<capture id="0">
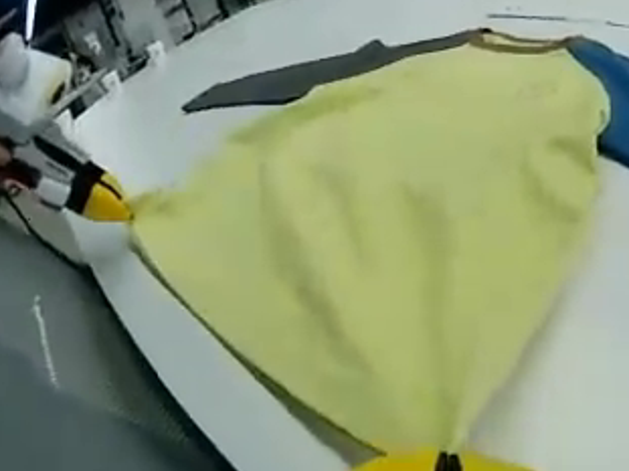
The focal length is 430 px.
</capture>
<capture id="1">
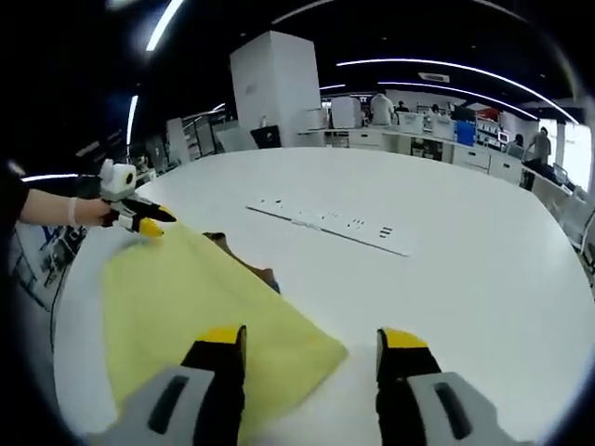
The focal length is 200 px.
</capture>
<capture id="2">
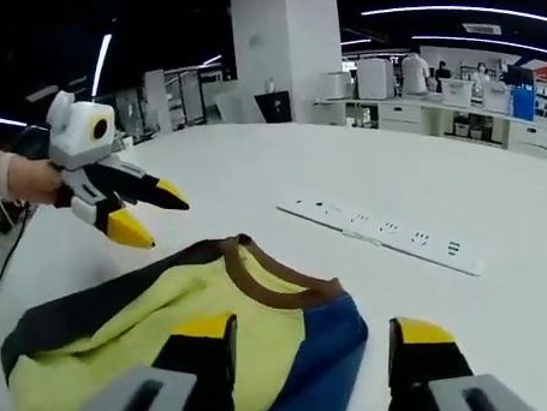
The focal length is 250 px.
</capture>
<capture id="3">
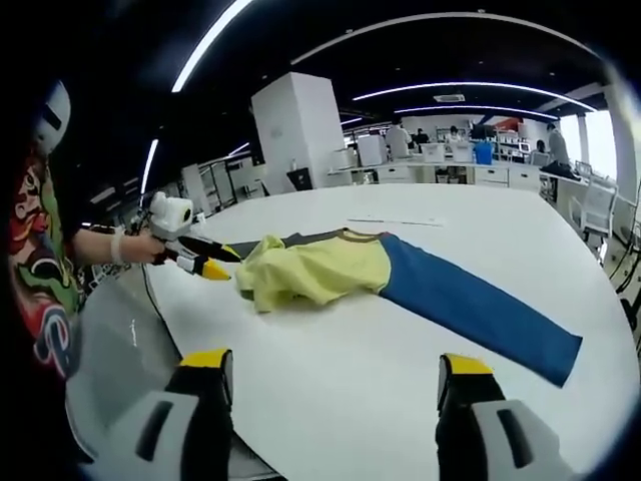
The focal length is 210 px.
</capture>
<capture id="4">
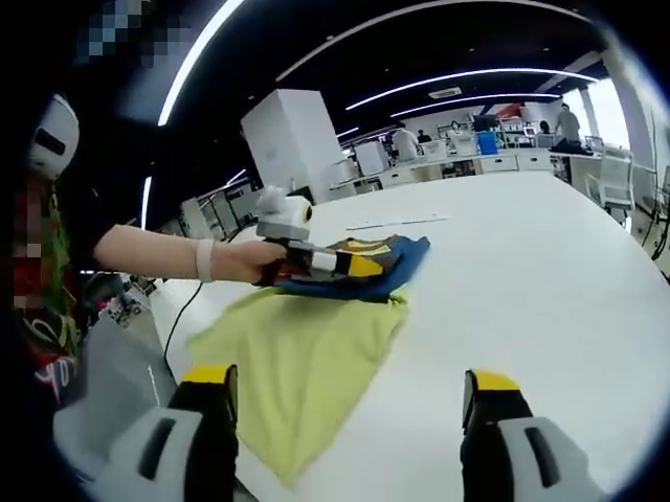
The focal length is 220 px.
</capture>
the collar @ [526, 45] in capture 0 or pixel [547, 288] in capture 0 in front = pixel [547, 288] in capture 0
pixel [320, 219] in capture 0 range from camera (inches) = 10.8
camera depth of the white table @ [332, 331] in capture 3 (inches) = 10.5
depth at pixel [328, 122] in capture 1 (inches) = 85.9
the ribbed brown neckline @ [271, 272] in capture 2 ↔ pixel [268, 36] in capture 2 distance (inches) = 121.6
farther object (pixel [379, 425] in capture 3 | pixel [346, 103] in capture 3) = pixel [346, 103] in capture 3
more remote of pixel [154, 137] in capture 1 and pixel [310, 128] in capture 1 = pixel [154, 137] in capture 1
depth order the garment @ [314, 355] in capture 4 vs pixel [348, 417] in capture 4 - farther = garment @ [314, 355] in capture 4
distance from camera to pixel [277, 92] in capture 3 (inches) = 100.5
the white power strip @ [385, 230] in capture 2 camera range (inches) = 11.6
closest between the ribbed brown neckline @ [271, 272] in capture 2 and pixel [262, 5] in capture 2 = ribbed brown neckline @ [271, 272] in capture 2
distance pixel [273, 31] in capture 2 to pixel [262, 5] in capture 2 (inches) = 17.6
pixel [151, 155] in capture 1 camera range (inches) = 147.1
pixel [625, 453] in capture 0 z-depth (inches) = 4.1
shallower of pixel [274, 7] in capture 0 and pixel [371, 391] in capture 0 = pixel [371, 391] in capture 0
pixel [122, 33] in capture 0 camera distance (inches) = 195.1
